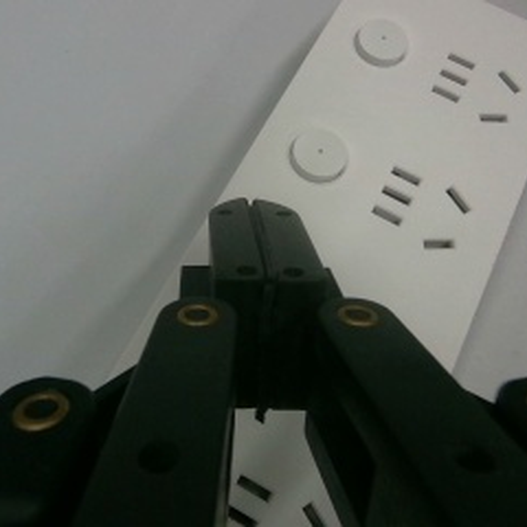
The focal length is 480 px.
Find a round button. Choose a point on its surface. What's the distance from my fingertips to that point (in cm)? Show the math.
Where the fingertips would meet: pixel (238, 243), depth ≈ 10.8 cm
Round button: pixel (319, 157), depth ≈ 12.5 cm
Forward = object depth − fingertip depth = 12.5 − 10.8 = 1.7 cm
Right of the fingertips ≈ 2.2 cm
Down from the fingertips ≈ -2.3 cm
Straight-line distance = √(forward² + right² + down²) = √(1.7² + 2.2² + (-2.3)²) = 3.6 cm
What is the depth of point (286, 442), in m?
0.10
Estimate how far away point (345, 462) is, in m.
0.07
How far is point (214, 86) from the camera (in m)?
0.17
